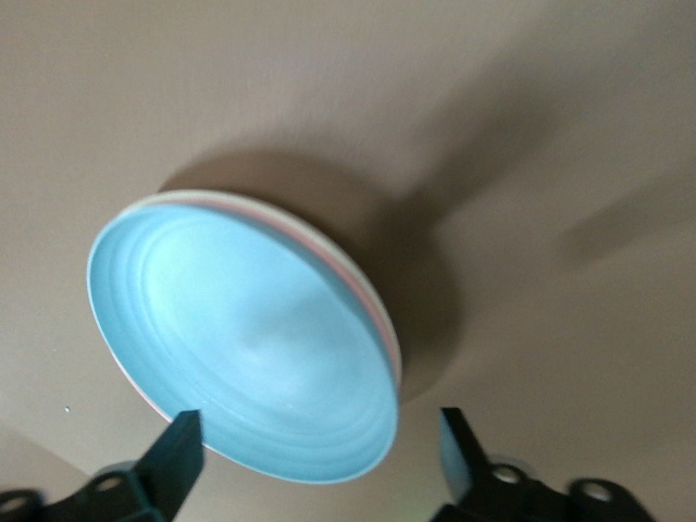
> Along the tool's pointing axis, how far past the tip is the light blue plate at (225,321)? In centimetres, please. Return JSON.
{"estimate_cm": 10}
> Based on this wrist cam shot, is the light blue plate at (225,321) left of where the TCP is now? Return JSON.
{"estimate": true}
